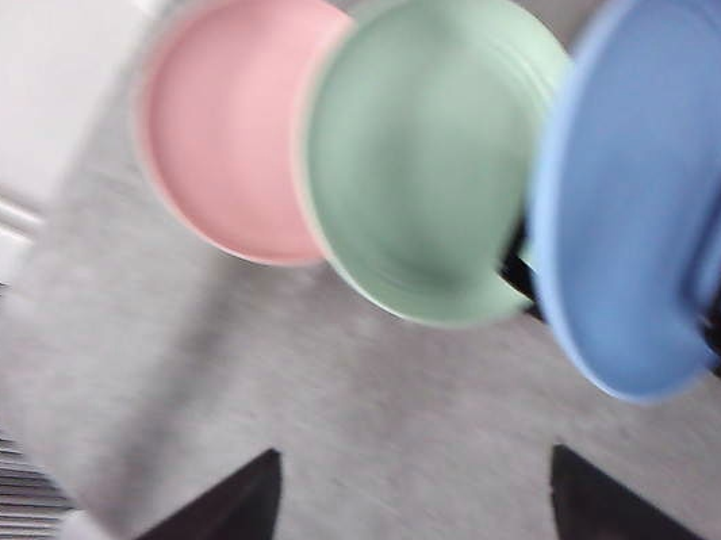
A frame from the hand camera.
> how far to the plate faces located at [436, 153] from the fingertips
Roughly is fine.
30 centimetres
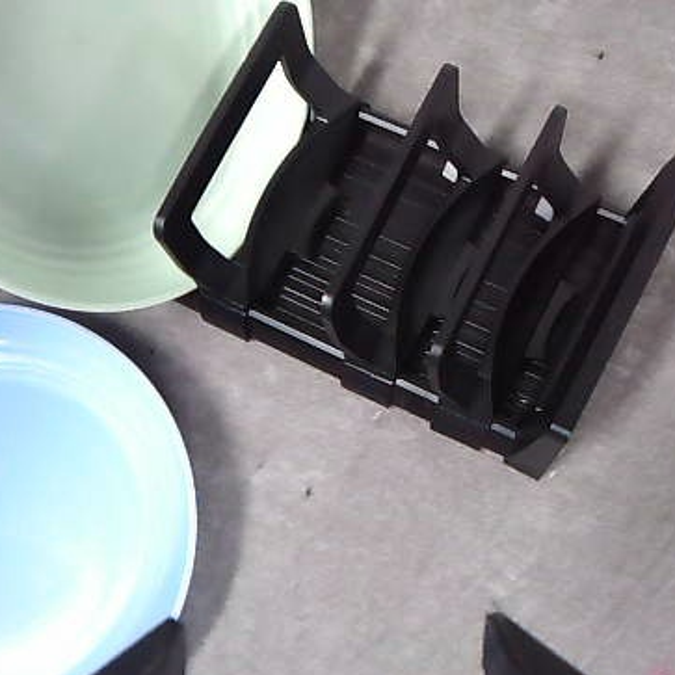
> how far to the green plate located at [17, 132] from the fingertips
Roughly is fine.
27 centimetres
